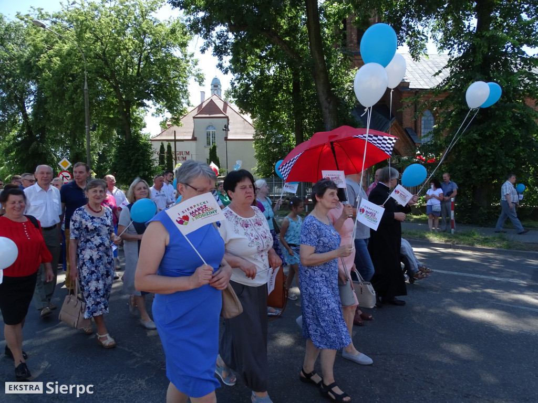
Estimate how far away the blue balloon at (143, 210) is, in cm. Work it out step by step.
Endpoints: (130, 211), (157, 211)
Real size ≈ 30.3 cm
Size in the image = 157 - 130 = 27 px
Focal length ≈ 410 px
Distance = focal length × real size / size in the image = 410 × 30.3 / 27 = 460.1 cm
